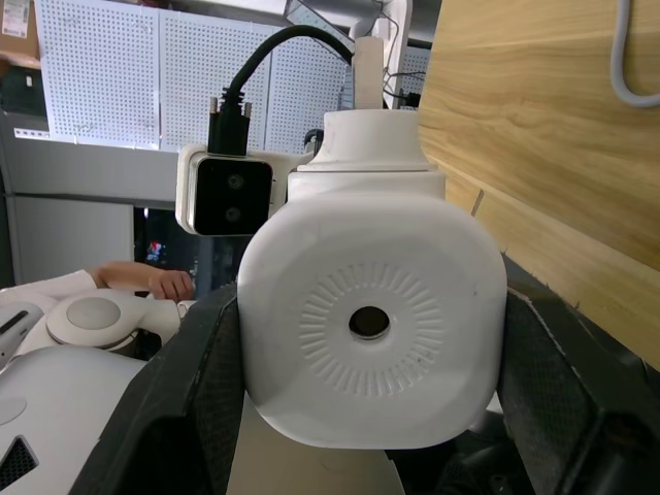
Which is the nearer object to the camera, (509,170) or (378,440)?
(378,440)

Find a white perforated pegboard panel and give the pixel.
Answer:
[103,89]

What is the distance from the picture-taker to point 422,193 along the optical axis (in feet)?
0.277

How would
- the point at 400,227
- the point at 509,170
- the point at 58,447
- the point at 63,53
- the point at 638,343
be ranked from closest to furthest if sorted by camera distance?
the point at 400,227
the point at 58,447
the point at 638,343
the point at 509,170
the point at 63,53

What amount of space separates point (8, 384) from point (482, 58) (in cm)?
51.3

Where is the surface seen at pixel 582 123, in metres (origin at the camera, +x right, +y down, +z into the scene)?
(0.196, -0.098, 0.310)

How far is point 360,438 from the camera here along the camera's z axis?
0.088m

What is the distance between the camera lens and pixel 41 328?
290mm

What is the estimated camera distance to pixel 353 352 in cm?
8.5

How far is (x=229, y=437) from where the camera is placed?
0.246ft

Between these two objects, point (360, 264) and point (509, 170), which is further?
point (509, 170)

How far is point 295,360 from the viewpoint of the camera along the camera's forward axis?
0.281 feet

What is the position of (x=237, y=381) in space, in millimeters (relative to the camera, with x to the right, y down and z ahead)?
(-20, 28, 84)

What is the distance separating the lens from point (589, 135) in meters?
0.302

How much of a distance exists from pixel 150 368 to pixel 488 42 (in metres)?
0.498

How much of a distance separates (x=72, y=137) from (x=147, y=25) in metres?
0.488

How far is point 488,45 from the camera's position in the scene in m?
0.444

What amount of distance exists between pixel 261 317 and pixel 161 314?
0.940ft
